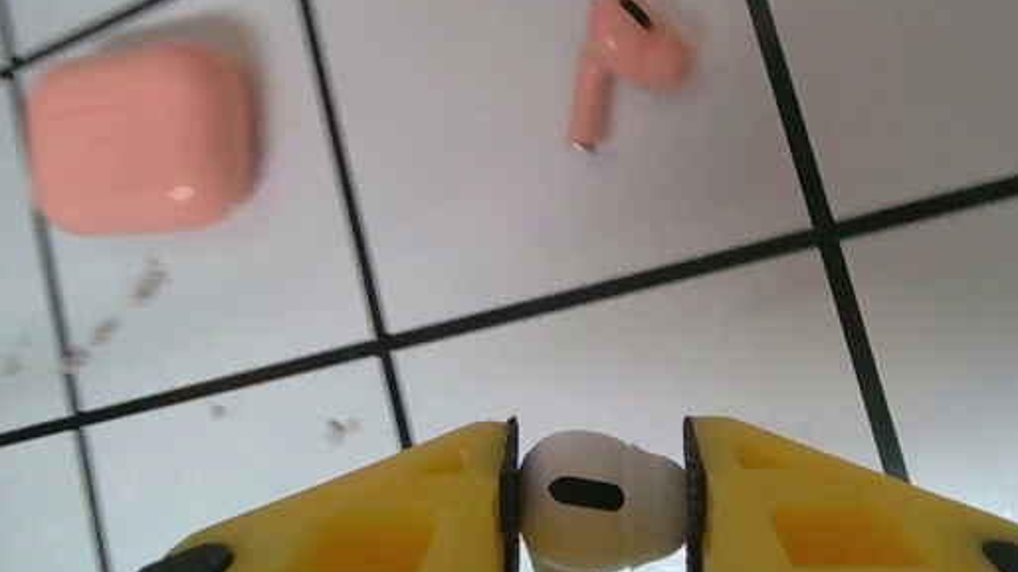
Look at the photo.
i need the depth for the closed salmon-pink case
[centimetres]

17.7 cm

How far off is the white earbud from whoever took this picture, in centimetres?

8.6 cm

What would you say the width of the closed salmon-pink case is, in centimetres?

5.7 cm

